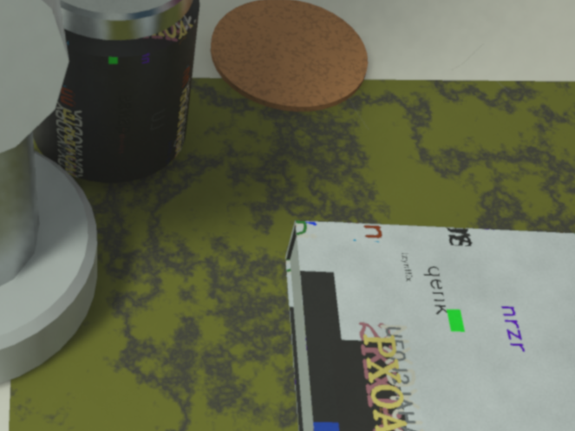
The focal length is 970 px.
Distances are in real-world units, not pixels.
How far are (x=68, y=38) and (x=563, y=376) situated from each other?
262 mm

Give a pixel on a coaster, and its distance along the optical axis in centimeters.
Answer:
(289, 55), 57.0 centimeters

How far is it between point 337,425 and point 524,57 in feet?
1.014

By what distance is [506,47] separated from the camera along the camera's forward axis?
0.612m

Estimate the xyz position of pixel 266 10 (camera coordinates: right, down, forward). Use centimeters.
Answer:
(-1.3, -12.5, 59.2)

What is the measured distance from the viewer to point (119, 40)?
41.9cm

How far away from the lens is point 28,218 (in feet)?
1.298

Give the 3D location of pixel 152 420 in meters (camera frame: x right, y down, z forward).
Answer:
(-0.059, 0.089, 0.416)

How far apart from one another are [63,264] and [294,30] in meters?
0.237

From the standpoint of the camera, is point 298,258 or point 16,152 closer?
point 16,152

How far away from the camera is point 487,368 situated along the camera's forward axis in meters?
0.423

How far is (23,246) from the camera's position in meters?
0.404

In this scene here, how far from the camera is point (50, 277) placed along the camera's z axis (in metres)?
0.412

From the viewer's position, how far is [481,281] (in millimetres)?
452

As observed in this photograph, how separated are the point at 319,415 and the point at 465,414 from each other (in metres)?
0.062

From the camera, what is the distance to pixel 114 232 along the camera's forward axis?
47.5 cm
